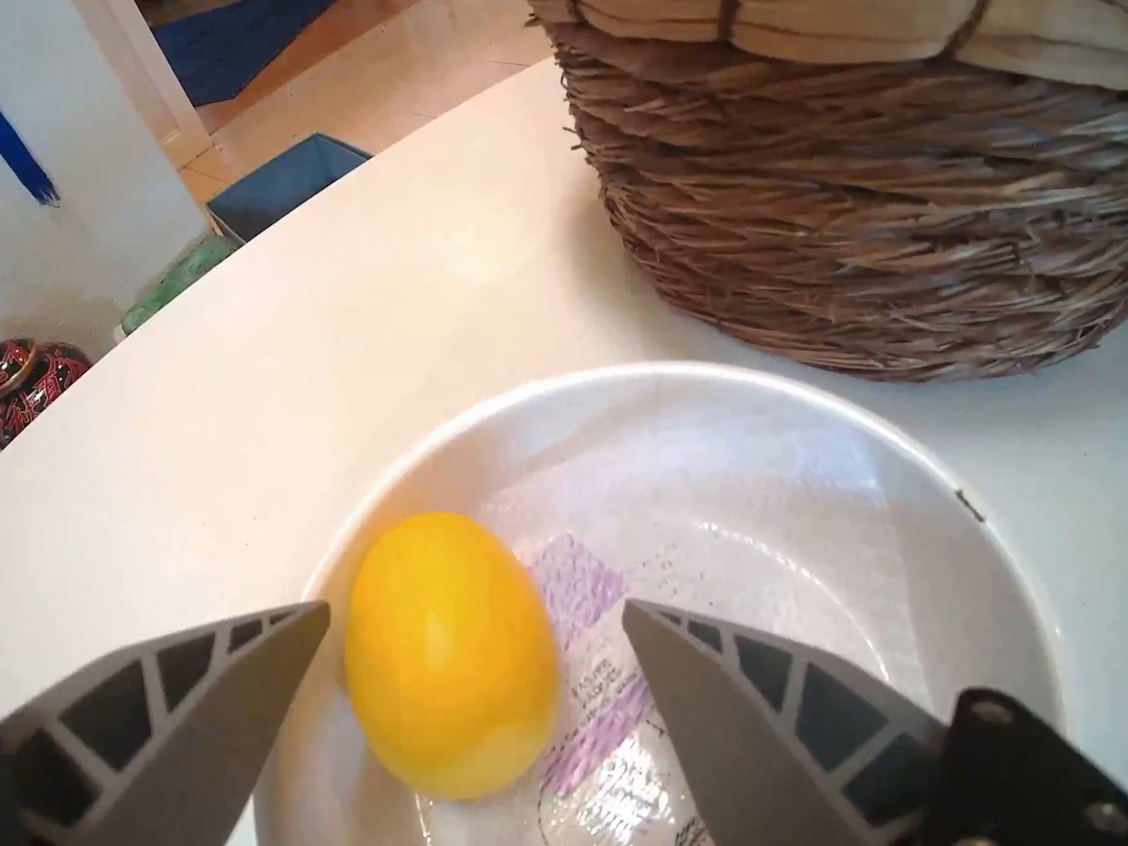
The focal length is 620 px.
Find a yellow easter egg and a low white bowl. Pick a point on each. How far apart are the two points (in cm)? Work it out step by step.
Yellow easter egg: at (448, 656), depth ~ 10.7 cm
Low white bowl: at (988, 558), depth ~ 10.1 cm
Difference in the image plane ~ 9.9 cm
Depth difference = 10.7 - 10.1 = 0.6 cm
Total distance = sqrt(difference in the image plane**2 + depth difference**2) = sqrt(9.9**2 + 0.6**2) = 9.9 cm
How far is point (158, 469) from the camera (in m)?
0.234
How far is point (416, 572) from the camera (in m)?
0.116
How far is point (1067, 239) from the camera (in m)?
0.116
